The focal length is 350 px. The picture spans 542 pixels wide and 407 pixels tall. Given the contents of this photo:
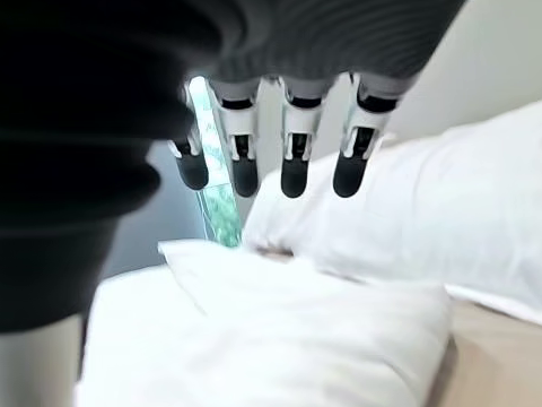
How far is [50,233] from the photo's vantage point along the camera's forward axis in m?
0.05

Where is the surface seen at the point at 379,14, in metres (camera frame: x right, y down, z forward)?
(0.021, -0.036, 0.074)

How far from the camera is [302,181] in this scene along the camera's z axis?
18.4 centimetres

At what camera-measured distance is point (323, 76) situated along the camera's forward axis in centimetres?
9.0

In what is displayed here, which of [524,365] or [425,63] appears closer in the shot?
[425,63]

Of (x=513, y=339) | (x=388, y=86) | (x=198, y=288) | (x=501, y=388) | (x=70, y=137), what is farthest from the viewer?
(x=198, y=288)

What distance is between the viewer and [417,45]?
0.09 meters

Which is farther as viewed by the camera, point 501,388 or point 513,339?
point 513,339

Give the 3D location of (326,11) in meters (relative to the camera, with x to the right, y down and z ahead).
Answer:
(0.010, -0.035, 0.071)

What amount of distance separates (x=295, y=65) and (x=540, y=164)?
0.44 metres

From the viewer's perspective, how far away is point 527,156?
43.0 cm

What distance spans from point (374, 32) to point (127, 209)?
0.198 feet

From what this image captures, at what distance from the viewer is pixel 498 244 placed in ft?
1.41

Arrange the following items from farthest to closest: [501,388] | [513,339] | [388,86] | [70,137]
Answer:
1. [513,339]
2. [501,388]
3. [388,86]
4. [70,137]

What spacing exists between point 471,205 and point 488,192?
2.4 centimetres

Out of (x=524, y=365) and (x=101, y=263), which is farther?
(x=524, y=365)

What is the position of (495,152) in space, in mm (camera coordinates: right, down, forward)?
(281, -63, 471)

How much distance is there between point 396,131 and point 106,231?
2.363 feet

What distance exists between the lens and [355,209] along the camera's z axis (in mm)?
685

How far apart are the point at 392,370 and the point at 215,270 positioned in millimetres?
497

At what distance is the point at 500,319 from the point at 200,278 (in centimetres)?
48.0

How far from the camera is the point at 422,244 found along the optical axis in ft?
1.74

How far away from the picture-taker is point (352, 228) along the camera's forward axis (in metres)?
0.68
